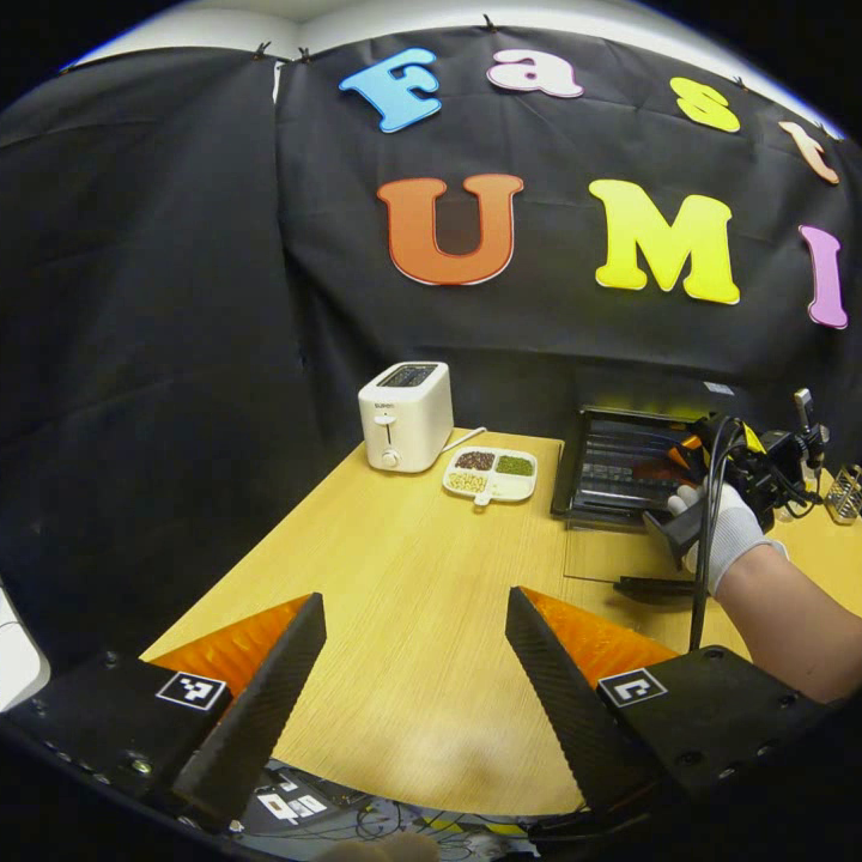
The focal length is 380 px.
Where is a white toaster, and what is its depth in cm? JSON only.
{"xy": [407, 416], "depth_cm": 58.6}
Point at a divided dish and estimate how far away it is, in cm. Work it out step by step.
Position in the image: (492, 473)
Opposite edges: (444, 471), (535, 483)
Span in pixels = √((535 - 444)² + (483 - 471)²) = 92 px
Real span ≈ 14.9 cm
Distance from the camera = focal length × real span / span in pixels = 380 × 14.9 / 92 = 61.5 cm
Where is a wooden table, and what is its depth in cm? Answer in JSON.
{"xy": [400, 563], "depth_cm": 45.5}
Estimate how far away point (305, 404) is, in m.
0.877
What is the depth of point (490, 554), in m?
0.463
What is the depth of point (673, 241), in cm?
52.0
